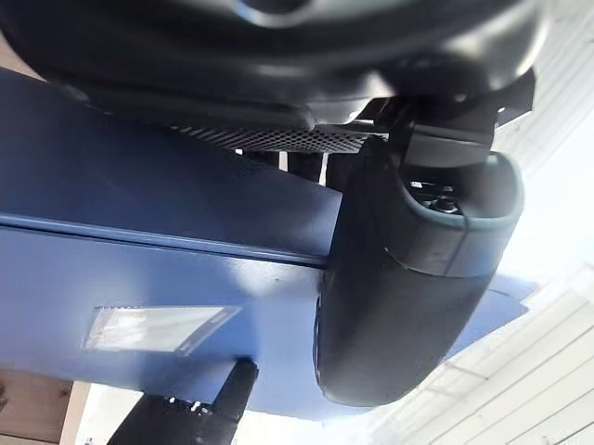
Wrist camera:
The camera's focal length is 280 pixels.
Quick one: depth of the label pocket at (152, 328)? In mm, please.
126 mm, roughly.
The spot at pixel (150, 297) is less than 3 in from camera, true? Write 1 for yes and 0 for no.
0
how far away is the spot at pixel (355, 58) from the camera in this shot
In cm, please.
Roughly 4.2 cm from the viewpoint.
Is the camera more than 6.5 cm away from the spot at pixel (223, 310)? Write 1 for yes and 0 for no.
1
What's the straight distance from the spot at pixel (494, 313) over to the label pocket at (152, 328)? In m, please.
Just about 0.168 m.
